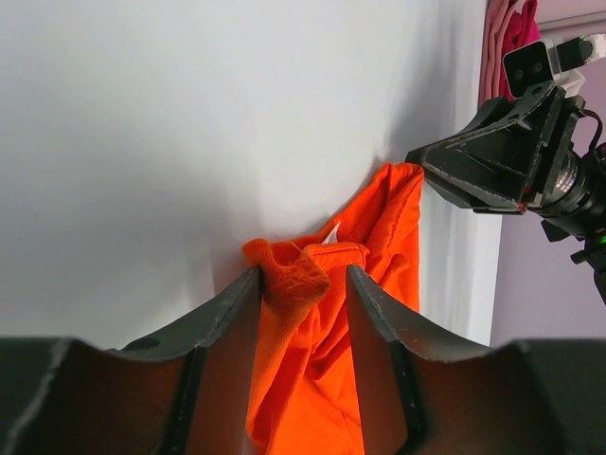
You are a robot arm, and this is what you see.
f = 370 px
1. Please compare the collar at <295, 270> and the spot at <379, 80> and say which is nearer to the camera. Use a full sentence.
Between the collar at <295, 270> and the spot at <379, 80>, the one closer to the camera is the collar at <295, 270>.
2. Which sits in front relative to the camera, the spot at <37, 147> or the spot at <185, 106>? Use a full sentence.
Comparing the spot at <37, 147> and the spot at <185, 106>, the smaller distance from the camera belongs to the spot at <37, 147>.
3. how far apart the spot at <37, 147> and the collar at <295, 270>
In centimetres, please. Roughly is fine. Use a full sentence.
The straight-line distance between the spot at <37, 147> and the collar at <295, 270> is 10 centimeters.
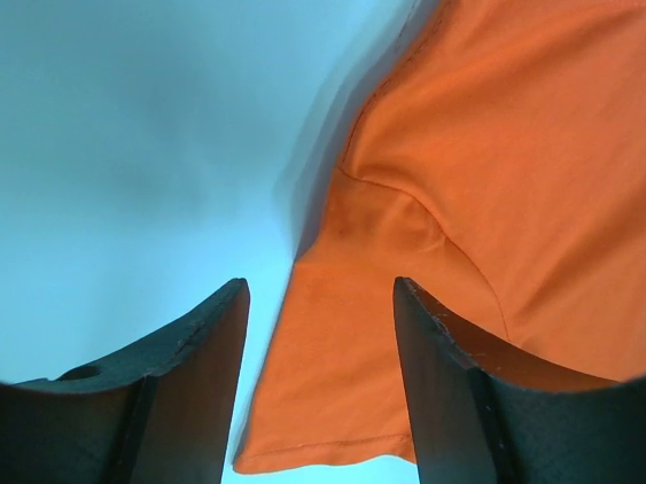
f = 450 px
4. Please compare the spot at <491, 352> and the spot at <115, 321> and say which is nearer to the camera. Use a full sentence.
Between the spot at <491, 352> and the spot at <115, 321>, the one closer to the camera is the spot at <491, 352>.
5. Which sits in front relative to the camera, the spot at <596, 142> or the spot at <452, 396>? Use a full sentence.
Comparing the spot at <596, 142> and the spot at <452, 396>, the smaller distance from the camera belongs to the spot at <452, 396>.
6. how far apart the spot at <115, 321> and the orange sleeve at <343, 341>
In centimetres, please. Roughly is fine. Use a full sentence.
The straight-line distance between the spot at <115, 321> and the orange sleeve at <343, 341> is 10 centimeters.
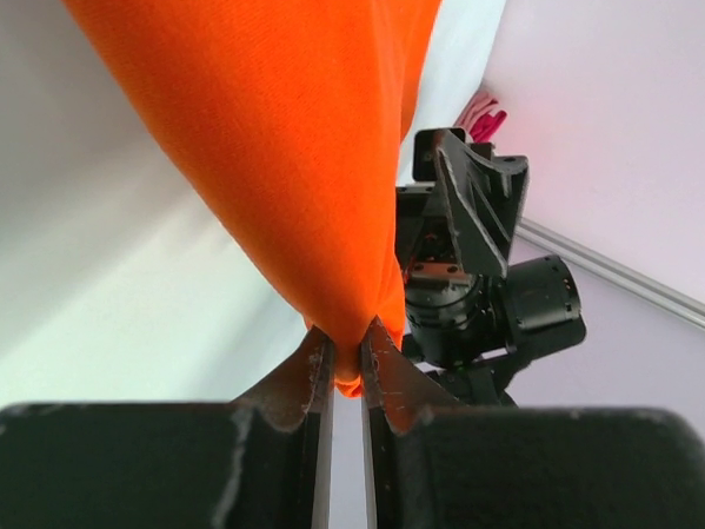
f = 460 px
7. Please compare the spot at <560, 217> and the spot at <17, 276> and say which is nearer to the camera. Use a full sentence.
Between the spot at <560, 217> and the spot at <17, 276>, the one closer to the camera is the spot at <17, 276>.
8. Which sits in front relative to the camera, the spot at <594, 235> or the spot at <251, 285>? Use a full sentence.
Comparing the spot at <594, 235> and the spot at <251, 285>, the smaller distance from the camera belongs to the spot at <251, 285>.
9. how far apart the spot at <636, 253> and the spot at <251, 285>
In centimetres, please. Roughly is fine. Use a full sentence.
The straight-line distance between the spot at <636, 253> and the spot at <251, 285> is 70 centimeters.
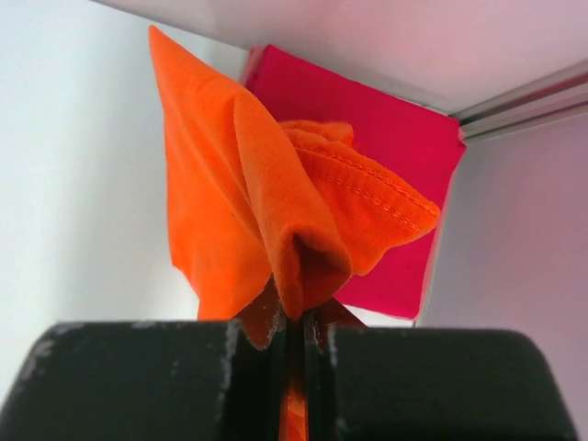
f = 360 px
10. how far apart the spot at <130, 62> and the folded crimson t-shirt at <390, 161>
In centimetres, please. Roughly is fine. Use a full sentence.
The straight-line distance between the spot at <130, 62> and the folded crimson t-shirt at <390, 161> is 27 centimeters.
